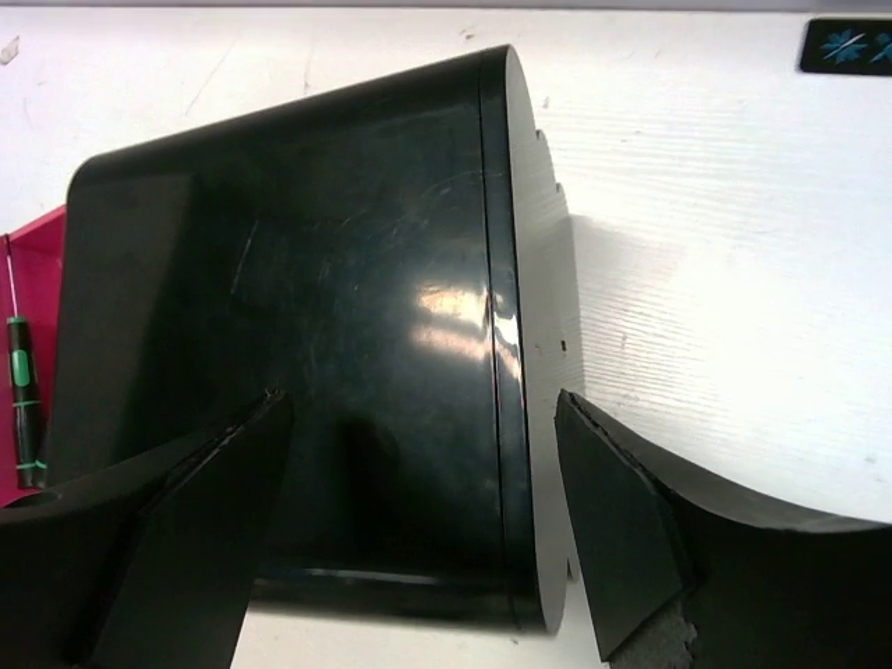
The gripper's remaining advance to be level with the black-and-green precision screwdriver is 9.8 centimeters.
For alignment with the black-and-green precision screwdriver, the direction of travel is left.
